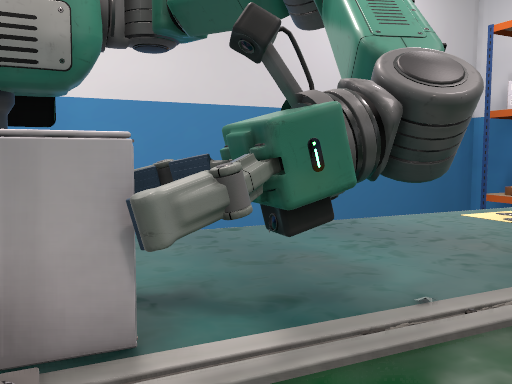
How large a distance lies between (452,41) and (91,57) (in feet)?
9.94

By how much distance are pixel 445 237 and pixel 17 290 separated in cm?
42.6

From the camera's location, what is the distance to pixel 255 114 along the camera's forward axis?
2567mm

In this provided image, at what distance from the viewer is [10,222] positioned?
7.27 inches

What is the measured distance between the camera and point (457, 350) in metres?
0.21

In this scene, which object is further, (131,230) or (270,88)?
(270,88)

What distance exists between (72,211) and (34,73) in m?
0.59

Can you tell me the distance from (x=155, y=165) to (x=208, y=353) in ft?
0.50

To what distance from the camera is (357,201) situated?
9.572 feet

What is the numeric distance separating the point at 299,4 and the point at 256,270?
0.37 m

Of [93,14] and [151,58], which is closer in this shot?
[93,14]

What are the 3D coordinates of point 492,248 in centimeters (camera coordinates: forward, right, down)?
(43.5, 22.3, 5.3)

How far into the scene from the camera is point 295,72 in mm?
2656

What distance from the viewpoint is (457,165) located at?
3.27m

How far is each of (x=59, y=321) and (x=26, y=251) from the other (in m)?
0.03

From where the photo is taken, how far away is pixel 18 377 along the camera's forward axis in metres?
0.17

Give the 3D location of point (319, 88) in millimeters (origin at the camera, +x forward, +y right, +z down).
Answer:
(2734, 376, -613)

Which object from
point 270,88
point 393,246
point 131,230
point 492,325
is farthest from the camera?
point 270,88

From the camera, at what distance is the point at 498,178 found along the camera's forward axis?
10.346 feet

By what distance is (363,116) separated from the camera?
0.28 metres

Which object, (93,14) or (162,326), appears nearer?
(162,326)

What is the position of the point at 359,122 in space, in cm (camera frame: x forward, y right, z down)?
(27.4, 6.1, -4.1)

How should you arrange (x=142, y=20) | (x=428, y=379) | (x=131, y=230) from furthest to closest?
(x=142, y=20) → (x=131, y=230) → (x=428, y=379)
